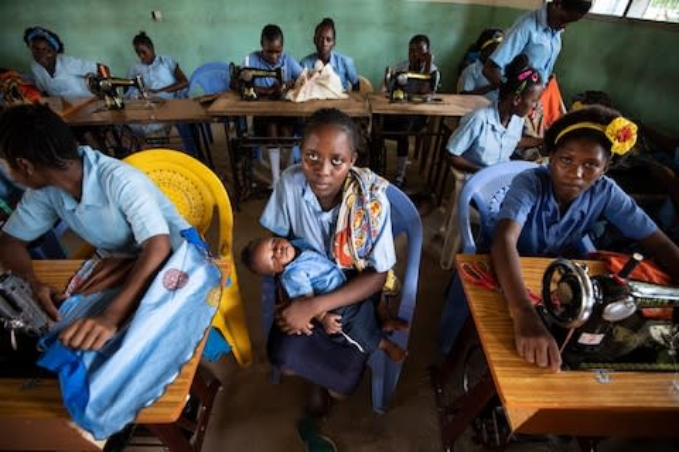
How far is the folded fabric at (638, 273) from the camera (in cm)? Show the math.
Edge pixels: (591, 258), (670, 276)
Actual size across the line of sight ≈ 30.4 cm
Size in pixels = √((670 − 591)² + (276 − 258)²) = 81 px
Focal length ≈ 340 px
Distance from the camera = focal length × actual size ÷ size in pixels = 340 × 30.4 ÷ 81 = 127.6 cm
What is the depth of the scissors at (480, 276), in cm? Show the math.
Edge pixels: (460, 270), (497, 282)
Actual size across the line of sight ≈ 15.0 cm
Size in pixels = √((497 − 460)² + (282 − 270)²) = 39 px
Distance from the camera = focal length × actual size ÷ size in pixels = 340 × 15.0 ÷ 39 = 130.8 cm
